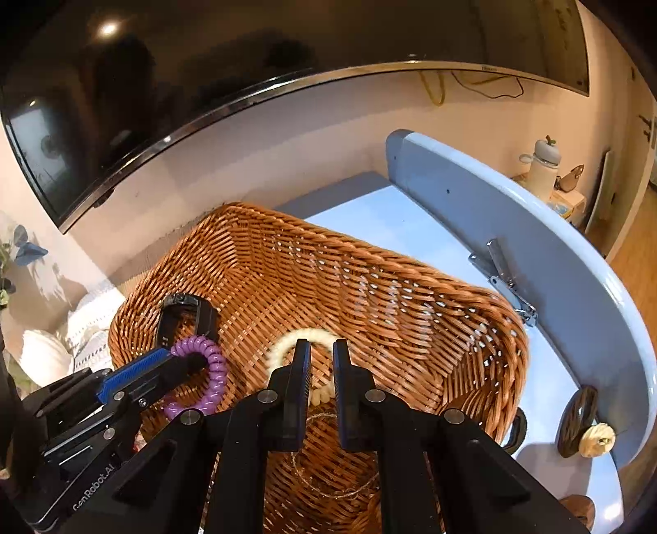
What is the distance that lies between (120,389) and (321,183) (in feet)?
1.09

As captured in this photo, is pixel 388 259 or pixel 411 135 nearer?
pixel 388 259

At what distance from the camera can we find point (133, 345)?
0.18 m

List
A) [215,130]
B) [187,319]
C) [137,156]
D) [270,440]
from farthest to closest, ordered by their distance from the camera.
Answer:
[215,130] → [187,319] → [137,156] → [270,440]

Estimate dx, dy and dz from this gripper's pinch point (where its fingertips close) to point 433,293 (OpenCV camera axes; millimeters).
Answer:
(60, -29, 3)

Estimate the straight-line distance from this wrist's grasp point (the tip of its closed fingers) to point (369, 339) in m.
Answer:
0.06

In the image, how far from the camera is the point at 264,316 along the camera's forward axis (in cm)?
20.8

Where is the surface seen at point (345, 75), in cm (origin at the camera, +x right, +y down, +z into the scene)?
(1.8, -16.5, 15.3)

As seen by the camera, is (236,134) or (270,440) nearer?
(270,440)

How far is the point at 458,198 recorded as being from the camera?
20.7cm

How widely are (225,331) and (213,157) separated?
20.5cm

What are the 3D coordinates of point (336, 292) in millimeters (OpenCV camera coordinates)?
(10, 8, 185)

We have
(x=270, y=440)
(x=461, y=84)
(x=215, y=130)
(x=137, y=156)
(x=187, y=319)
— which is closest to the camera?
(x=270, y=440)

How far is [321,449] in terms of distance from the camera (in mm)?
130

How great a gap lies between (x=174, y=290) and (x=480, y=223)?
0.30 m

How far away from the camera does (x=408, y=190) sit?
29.0 centimetres

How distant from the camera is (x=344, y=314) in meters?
0.19

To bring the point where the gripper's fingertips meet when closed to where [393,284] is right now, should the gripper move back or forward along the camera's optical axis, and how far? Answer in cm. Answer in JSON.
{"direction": "forward", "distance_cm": 2.0}

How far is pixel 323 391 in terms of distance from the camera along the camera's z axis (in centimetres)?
14.7

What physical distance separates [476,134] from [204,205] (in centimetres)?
47.2

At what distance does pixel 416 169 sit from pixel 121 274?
0.42 m

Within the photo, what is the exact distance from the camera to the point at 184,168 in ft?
0.82

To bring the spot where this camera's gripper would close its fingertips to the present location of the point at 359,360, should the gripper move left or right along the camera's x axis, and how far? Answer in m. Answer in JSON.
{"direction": "right", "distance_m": 0.023}

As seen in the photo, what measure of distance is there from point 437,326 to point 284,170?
0.27 meters

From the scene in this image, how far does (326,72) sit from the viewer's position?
14.7 centimetres

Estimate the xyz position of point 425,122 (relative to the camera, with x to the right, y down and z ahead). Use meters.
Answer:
(0.155, -0.243, 0.308)

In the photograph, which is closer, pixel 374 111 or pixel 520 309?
pixel 520 309
